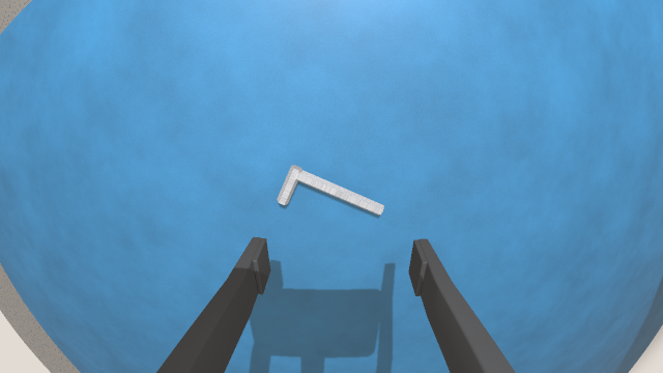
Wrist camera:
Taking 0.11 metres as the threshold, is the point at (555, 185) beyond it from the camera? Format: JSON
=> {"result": true}
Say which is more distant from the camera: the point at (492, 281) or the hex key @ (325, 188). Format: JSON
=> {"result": "point at (492, 281)"}
